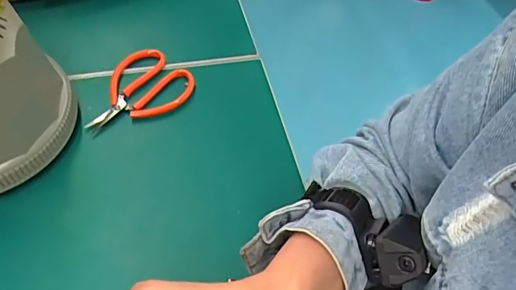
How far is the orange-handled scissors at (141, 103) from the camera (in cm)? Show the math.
Opposite edges: (84, 126), (185, 102)
True size across the view ~ 10.3 cm
Size in pixels = sqrt((185 - 84)**2 + (126 - 102)**2) = 104 px
Focal length ~ 410 px
Depth = focal length * true size / size in pixels = 410 * 10.3 / 104 = 40.6 cm
